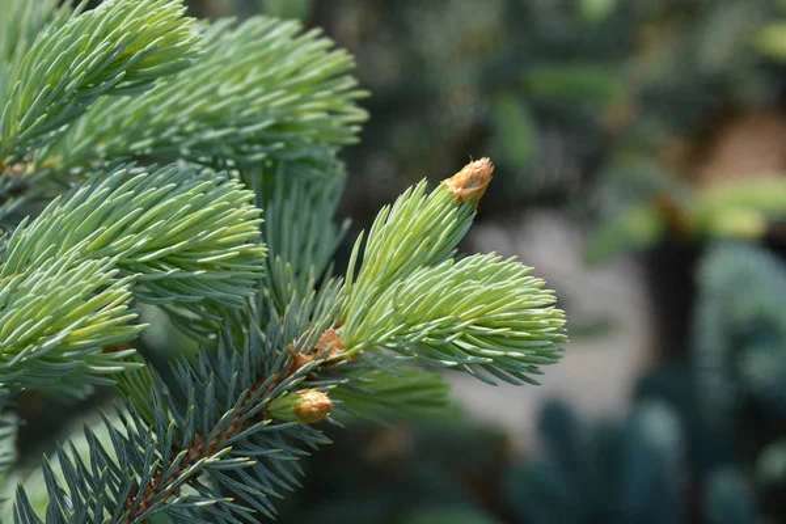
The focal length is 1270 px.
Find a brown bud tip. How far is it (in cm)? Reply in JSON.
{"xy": [470, 181], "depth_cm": 27.6}
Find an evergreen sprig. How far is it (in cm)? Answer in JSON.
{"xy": [231, 101], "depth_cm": 32.1}
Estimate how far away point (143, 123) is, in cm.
32.3
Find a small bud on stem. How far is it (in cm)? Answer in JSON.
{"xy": [301, 406], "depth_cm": 26.4}
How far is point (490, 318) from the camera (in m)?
0.27
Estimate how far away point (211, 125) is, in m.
0.32
